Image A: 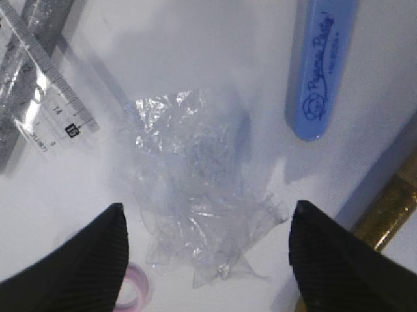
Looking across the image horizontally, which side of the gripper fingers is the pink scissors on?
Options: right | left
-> left
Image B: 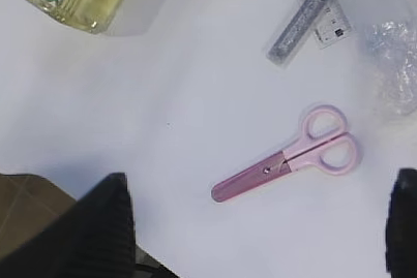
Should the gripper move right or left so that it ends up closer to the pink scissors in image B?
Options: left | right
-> right
